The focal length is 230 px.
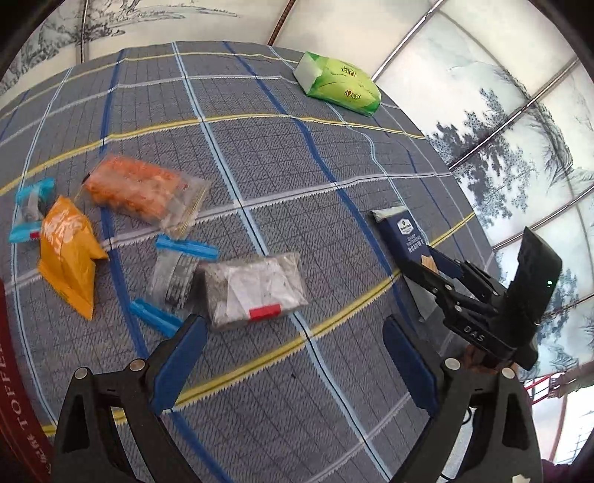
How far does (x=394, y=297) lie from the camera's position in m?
0.201

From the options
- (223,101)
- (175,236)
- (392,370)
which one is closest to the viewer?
(175,236)

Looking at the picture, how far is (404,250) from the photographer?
20.8 cm

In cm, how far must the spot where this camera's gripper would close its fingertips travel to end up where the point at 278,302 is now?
1.2

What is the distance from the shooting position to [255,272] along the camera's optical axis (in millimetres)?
127

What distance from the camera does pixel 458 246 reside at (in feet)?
1.002

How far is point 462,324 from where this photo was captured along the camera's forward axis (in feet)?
0.455

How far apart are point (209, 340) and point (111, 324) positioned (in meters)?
0.065

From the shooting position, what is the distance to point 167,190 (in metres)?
0.132

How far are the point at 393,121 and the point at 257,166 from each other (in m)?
0.377

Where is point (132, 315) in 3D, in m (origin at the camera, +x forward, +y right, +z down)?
(0.110, -0.099, 0.038)

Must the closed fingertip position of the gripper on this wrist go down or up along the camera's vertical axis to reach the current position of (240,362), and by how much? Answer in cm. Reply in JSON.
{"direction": "down", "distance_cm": 3.3}

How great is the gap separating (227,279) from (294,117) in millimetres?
222

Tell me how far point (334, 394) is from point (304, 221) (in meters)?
0.139

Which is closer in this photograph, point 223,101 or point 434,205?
point 223,101

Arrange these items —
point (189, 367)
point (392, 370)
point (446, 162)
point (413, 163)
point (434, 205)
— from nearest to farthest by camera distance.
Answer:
point (189, 367) < point (392, 370) < point (434, 205) < point (413, 163) < point (446, 162)

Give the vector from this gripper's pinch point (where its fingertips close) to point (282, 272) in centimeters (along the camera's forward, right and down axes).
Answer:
(0.3, -0.8, -2.3)

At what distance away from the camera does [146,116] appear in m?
0.162

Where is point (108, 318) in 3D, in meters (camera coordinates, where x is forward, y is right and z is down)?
(0.101, -0.115, 0.040)

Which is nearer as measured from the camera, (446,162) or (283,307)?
(283,307)

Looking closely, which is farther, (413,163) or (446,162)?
(446,162)

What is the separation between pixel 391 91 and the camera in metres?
0.695

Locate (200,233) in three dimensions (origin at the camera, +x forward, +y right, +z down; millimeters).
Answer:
(149, -66, -14)

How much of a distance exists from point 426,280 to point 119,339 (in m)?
0.242

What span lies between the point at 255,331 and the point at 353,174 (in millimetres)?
197

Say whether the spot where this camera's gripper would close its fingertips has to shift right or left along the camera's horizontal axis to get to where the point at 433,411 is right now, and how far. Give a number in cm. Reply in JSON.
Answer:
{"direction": "right", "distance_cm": 4.5}

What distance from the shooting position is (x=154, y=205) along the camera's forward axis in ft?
0.411
